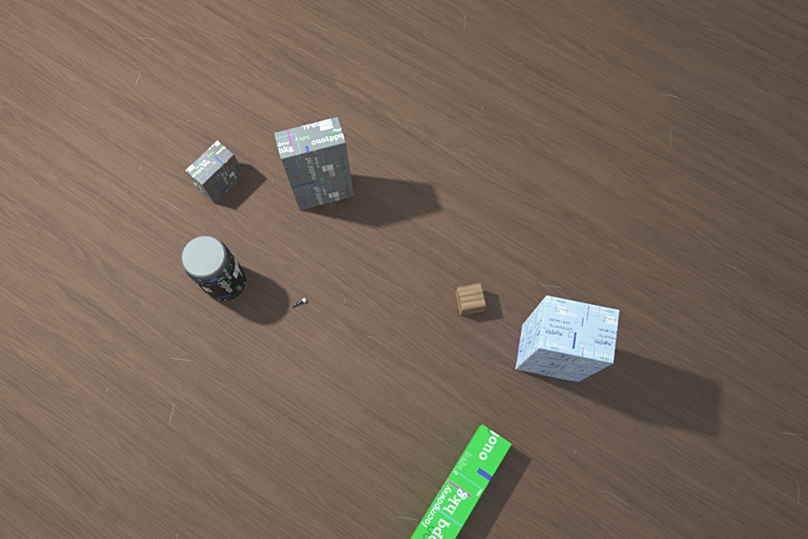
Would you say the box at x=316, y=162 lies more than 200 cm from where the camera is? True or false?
False

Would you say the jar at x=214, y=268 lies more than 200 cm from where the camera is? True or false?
False

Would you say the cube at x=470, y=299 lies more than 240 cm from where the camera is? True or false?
False

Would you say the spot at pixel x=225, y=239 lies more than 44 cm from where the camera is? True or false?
True

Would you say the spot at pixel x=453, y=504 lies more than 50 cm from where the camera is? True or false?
True

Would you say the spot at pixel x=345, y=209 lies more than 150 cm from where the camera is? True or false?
False

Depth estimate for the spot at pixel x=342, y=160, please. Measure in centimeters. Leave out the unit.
91.3

